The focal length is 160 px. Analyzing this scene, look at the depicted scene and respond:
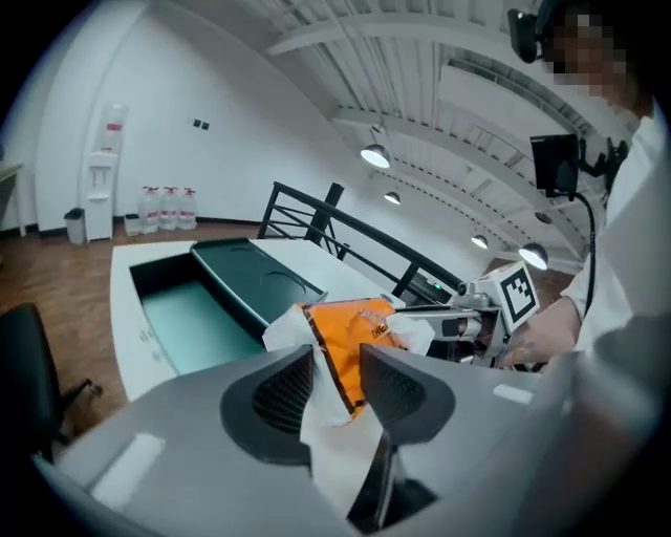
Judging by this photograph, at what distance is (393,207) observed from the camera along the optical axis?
15.967ft

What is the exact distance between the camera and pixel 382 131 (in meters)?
1.91

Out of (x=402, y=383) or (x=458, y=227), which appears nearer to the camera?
(x=402, y=383)

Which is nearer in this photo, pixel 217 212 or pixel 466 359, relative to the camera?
pixel 466 359

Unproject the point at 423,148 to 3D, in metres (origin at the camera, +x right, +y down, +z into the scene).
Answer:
(1.715, -2.342, 2.440)

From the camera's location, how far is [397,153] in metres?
3.20

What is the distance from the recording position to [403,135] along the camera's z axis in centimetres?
207.1

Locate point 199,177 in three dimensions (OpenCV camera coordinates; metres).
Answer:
(-1.754, -1.159, 1.502)

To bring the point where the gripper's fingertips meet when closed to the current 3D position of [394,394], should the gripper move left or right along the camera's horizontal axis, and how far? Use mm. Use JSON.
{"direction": "right", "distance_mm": 23}

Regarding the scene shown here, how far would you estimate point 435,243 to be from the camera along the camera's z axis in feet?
14.82

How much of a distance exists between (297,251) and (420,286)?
505.8 cm

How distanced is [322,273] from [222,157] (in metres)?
2.33

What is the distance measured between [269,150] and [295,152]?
0.55 m

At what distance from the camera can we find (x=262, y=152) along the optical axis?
2.03 metres

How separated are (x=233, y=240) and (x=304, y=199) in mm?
1063

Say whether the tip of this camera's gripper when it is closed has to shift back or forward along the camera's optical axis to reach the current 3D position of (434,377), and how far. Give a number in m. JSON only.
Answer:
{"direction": "back", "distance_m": 0.057}

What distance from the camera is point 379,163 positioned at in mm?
2291

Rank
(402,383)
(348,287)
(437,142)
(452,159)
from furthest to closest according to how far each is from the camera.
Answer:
1. (452,159)
2. (437,142)
3. (348,287)
4. (402,383)

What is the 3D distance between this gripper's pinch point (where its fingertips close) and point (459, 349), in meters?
0.17

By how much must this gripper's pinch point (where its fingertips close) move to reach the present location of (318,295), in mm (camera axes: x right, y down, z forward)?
(-40, -1, 180)

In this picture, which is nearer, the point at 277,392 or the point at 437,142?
the point at 277,392

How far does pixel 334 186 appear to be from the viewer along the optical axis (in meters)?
2.12

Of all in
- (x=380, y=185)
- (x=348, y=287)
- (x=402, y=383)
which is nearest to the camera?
(x=402, y=383)

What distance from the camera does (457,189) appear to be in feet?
10.26

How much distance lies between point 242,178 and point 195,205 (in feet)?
2.64

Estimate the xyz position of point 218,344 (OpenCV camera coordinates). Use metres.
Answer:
(-0.152, 0.101, 0.166)

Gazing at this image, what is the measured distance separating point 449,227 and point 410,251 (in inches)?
184.89
